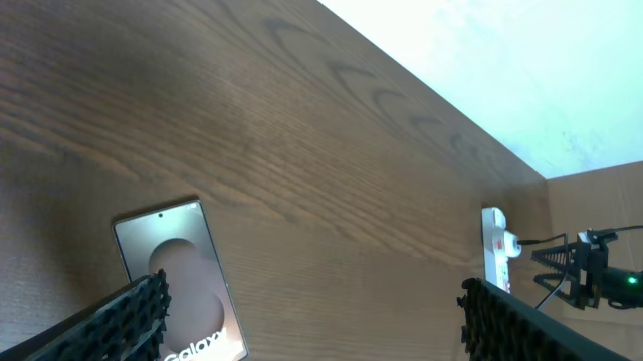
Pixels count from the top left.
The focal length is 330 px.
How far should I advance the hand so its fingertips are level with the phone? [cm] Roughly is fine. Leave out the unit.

18

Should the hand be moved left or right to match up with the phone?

left

